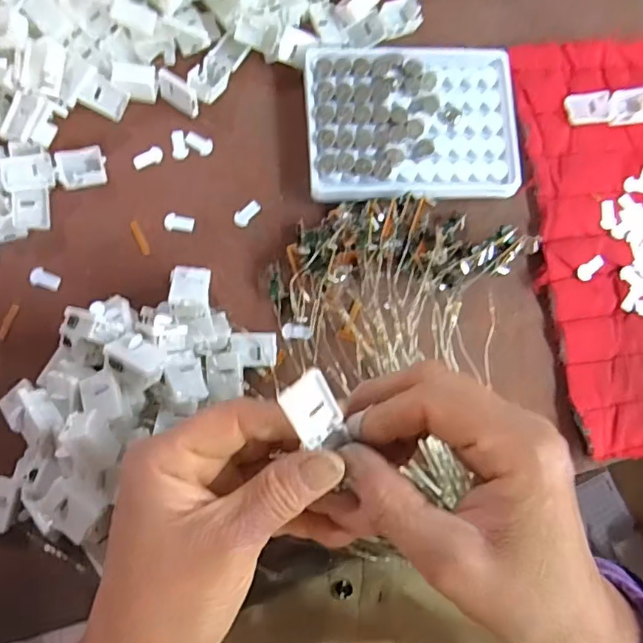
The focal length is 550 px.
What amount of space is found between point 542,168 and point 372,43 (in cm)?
13.8

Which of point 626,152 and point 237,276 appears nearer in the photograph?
point 237,276

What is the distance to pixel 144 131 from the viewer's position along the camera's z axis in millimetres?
352

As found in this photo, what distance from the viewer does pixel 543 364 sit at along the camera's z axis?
35.0 cm

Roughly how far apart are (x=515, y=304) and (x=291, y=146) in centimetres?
17.6

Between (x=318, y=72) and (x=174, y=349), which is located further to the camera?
(x=318, y=72)

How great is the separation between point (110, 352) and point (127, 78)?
0.178 metres

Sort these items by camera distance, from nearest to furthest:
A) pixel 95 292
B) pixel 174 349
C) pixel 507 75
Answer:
1. pixel 174 349
2. pixel 95 292
3. pixel 507 75

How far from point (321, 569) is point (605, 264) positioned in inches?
10.60

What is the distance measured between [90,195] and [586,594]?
32.9 cm

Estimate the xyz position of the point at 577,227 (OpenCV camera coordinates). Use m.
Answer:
(0.166, -0.061, 0.361)

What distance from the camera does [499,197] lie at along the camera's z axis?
0.355m

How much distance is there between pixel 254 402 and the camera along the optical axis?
8.55 inches

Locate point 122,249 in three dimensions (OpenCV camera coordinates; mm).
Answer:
(-121, -43, 337)

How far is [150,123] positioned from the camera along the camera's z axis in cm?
35.4

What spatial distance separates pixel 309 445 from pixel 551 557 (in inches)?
3.68

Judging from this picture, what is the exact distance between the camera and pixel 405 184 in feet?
1.138

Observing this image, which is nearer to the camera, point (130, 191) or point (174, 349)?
point (174, 349)

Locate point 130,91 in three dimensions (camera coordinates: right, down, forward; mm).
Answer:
(-116, -139, 341)

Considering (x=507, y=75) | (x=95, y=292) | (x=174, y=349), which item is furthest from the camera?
(x=507, y=75)

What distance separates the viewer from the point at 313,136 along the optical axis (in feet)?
1.130

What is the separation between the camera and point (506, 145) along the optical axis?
357mm

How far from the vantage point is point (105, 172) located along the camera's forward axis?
1.125 feet
